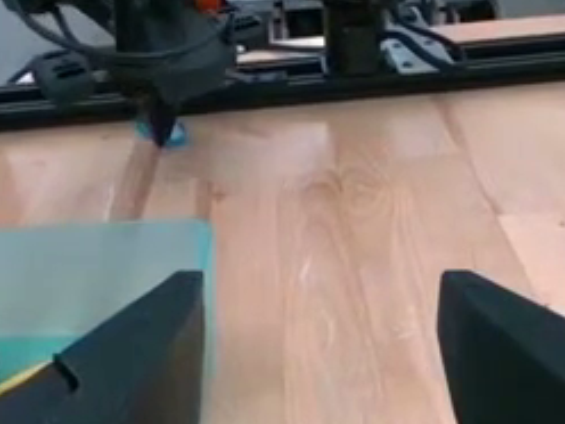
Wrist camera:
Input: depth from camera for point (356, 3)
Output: roughly 62.4 cm
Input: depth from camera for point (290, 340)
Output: roughly 39.6 cm
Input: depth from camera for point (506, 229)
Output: roughly 46.8 cm
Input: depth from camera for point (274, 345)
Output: roughly 39.3 cm
